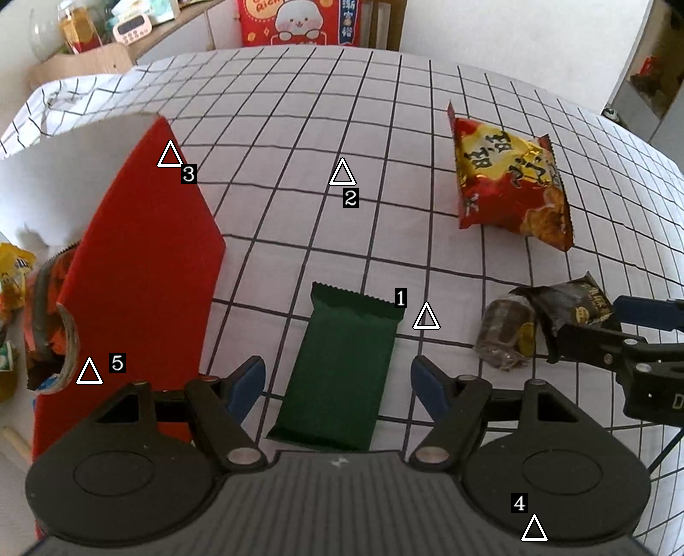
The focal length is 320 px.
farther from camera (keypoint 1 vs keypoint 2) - keypoint 2
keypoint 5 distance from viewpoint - 8 centimetres
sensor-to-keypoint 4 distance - 3 centimetres
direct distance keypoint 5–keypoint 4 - 13 centimetres
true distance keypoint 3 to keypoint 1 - 16 centimetres
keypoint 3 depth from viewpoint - 12 centimetres
